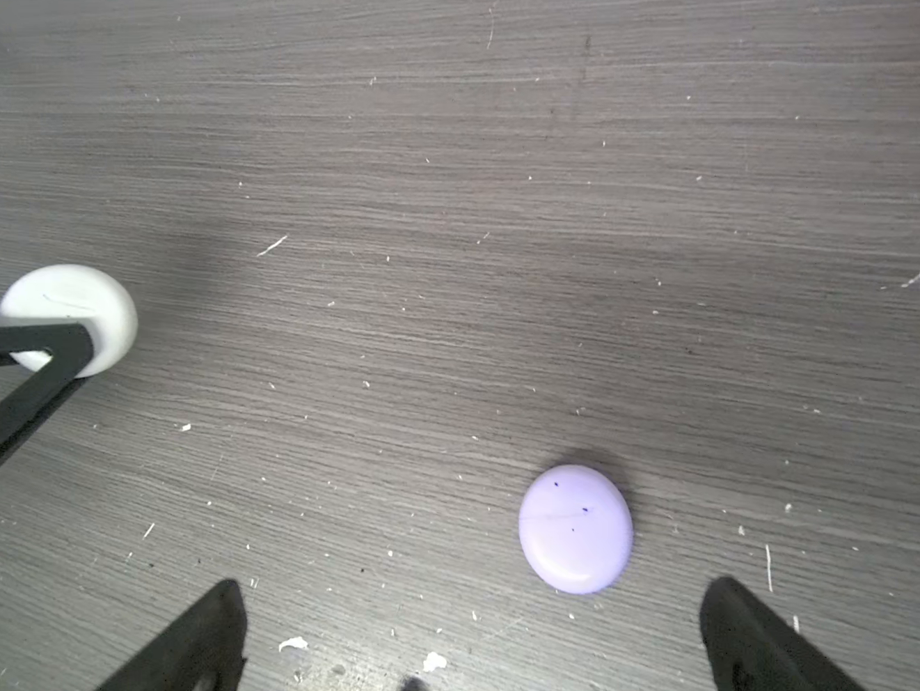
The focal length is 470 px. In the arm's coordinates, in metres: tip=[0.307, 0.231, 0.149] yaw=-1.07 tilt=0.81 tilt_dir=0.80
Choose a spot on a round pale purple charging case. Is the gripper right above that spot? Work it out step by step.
Round pale purple charging case: pixel (575, 526)
Where the gripper would land: (552, 543)
Error right in the image ≈ 0.009 m
Error up in the image ≈ 0.006 m
Image right, in the arm's axes = (cos(yaw), sin(yaw)) = (cos(-1.07), sin(-1.07)) = (0.480, -0.877)
Image up, in the arm's axes = (-sin(yaw), cos(yaw)) = (0.877, 0.480)
Move = error right × image right + error up × image up = 0.009 × (0.480, -0.877) + 0.006 × (0.877, 0.480) = (0.010, -0.005) m
New position = tip + move = (0.307, 0.231) + (0.010, -0.005) = (0.317, 0.226) m
Distance to move = √(0.010² + (-0.005)²) = 0.011 m
Lined up (within 0.02 m)? 0.011 < 0.02, so yes
